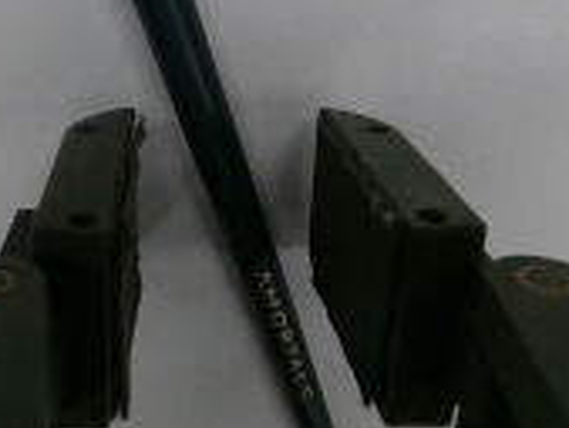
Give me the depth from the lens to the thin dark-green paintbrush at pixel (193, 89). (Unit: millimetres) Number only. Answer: 99
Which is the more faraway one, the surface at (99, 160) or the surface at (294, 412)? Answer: surface at (294, 412)
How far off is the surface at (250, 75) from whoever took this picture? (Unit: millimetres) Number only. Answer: 102
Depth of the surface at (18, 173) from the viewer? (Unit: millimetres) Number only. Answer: 100
